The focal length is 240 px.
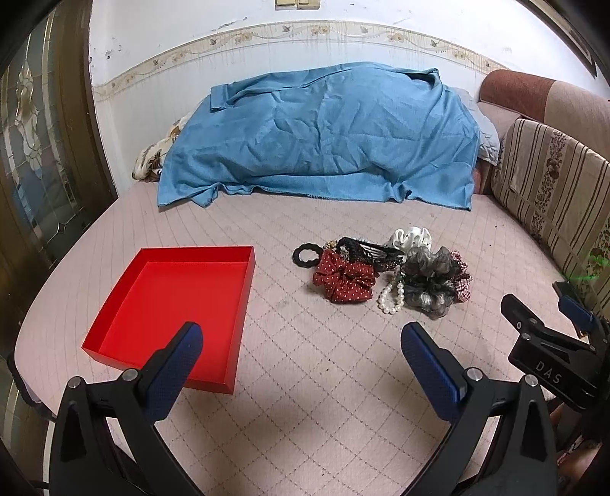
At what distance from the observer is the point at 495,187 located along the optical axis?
580mm

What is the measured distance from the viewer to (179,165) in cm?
60.7

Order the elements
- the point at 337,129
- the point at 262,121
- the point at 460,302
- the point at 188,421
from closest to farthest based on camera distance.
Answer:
the point at 188,421
the point at 460,302
the point at 337,129
the point at 262,121

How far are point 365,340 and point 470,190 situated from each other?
0.586m

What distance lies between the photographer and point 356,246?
37.0 cm

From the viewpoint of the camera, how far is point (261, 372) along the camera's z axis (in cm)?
24.7

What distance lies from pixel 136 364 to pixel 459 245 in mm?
615

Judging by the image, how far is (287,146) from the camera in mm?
566

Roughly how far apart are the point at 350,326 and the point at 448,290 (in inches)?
5.99

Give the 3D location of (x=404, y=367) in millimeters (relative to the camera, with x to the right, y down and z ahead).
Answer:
(124, 136, 243)

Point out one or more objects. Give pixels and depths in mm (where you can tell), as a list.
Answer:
- thin black wavy hair ring [305,255]
- shallow square red cardboard tray [126,340]: 258 mm

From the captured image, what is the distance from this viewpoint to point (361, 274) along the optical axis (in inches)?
13.44

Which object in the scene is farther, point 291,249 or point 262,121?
point 262,121

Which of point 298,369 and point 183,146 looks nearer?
point 298,369

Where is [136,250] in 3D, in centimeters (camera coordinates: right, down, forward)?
(-37.7, -1.4, 43.5)

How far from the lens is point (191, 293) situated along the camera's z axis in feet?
1.103

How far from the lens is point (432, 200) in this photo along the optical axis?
57.0 centimetres

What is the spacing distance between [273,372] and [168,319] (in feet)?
0.574
